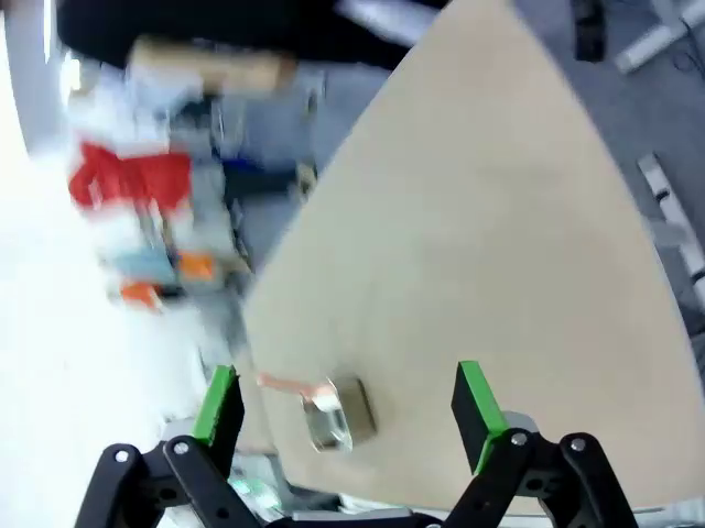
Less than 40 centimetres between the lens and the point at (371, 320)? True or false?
false
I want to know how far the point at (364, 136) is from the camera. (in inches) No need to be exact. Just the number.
24
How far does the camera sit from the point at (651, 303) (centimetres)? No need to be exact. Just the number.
26
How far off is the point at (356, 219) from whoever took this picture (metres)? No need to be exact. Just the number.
0.65
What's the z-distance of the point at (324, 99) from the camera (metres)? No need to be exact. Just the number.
2.58
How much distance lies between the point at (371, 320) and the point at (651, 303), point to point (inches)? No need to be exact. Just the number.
17
